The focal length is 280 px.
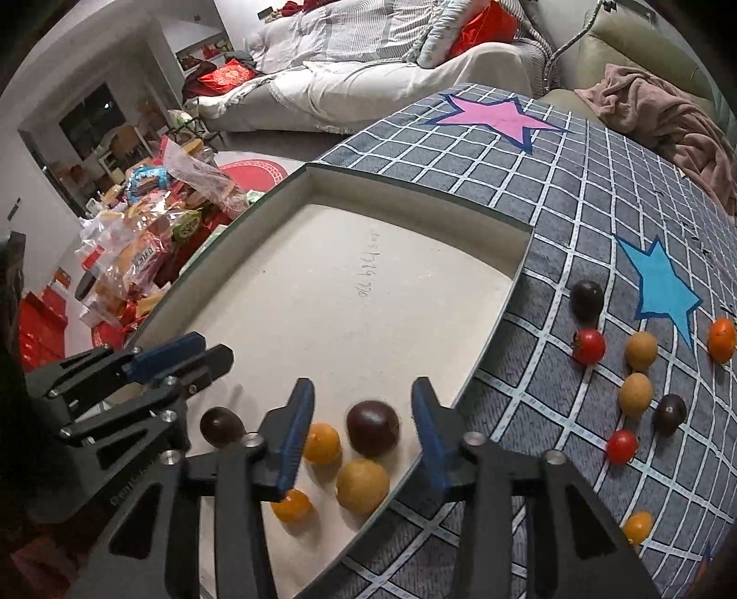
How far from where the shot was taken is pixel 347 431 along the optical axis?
0.477 ft

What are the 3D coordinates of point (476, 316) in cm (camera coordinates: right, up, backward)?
(7.1, -0.1, -16.5)

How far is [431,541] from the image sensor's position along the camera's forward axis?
108mm

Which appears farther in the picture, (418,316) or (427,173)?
(427,173)

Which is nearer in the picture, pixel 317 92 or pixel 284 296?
pixel 284 296

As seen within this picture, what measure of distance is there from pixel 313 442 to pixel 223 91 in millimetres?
2600

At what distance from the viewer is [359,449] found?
5.11 inches

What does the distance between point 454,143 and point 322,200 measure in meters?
0.176

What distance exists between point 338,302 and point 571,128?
0.459 metres

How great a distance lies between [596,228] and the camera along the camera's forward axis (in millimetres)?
179

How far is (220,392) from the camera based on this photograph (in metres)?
0.172

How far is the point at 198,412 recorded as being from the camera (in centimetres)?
16.7

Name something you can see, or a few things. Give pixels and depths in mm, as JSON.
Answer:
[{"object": "shallow tray", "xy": [460, 216], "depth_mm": 183}, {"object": "orange fruit", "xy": [322, 443], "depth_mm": 127}, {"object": "dark plum-coloured fruit", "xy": [372, 428], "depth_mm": 124}, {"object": "yellow fruit", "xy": [362, 484], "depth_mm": 109}, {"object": "small dark fruit", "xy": [221, 425], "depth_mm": 136}, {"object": "gridded cloth", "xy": [575, 194], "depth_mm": 205}]

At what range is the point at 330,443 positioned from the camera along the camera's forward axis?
0.128 m

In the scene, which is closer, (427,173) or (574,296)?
(574,296)

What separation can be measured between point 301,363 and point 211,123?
2.691 metres

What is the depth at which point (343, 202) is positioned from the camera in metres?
0.241

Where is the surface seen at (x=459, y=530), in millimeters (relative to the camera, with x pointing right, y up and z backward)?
(50, -110, -108)
